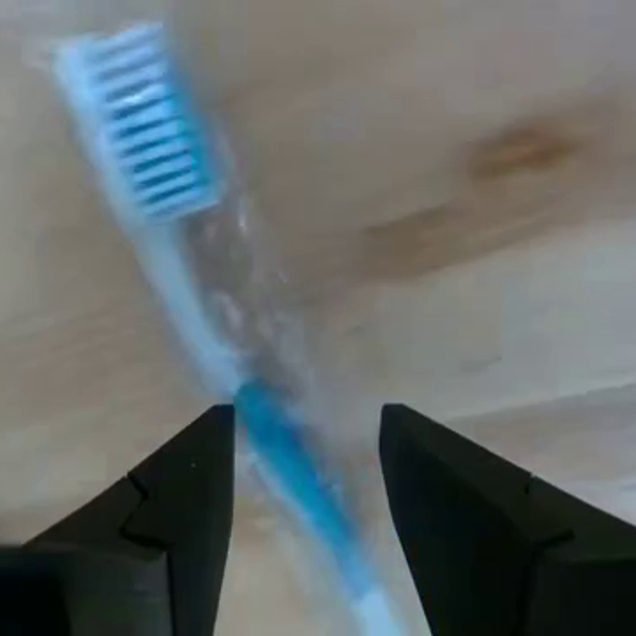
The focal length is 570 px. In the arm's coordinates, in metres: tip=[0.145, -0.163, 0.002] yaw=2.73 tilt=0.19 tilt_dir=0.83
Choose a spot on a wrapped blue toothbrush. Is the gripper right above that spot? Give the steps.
Wrapped blue toothbrush: at (211, 302)
Going straight down, the gripper lands at: (303, 372)
Offset right in the picture ≈ -0.019 m
Offset up in the picture ≈ 0.017 m
Picture right, in the arm's axes = (cos(yaw), sin(yaw)) = (cos(2.73), sin(2.73)) = (-0.916, 0.400)
Picture up, in the arm's axes = (-sin(yaw), cos(yaw)) = (-0.400, -0.916)
Move = offset right × picture right + offset up × picture up = -0.019 × (-0.916, 0.400) + 0.017 × (-0.400, -0.916) = (0.011, -0.023) m
New position = tip + move = (0.145, -0.163) + (0.011, -0.023) = (0.156, -0.186) m
Length of the move = √(0.011² + (-0.023)²) = 0.025 m
Lined up (within 0.02 m)? 0.025 ≥ 0.02, so no
